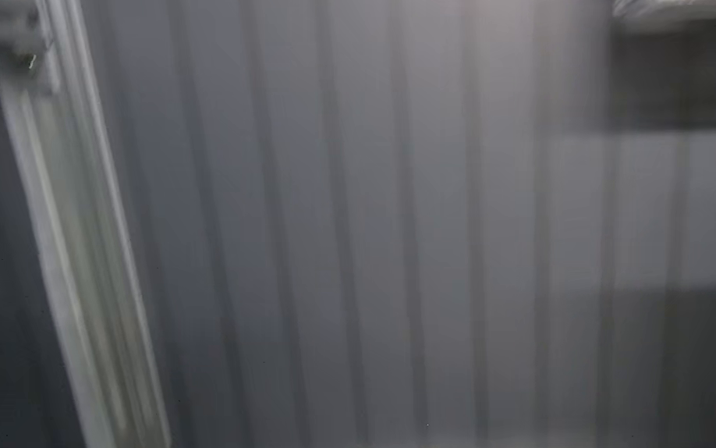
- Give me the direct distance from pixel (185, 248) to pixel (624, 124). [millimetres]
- Close to 370 millimetres.
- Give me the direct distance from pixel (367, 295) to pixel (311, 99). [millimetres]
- Close to 156 millimetres.
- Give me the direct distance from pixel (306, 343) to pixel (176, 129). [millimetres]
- Close to 194 millimetres.
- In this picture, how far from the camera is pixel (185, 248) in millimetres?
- Close to 477 millimetres.
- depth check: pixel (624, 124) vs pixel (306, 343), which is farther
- Pixel (306, 343) is farther.
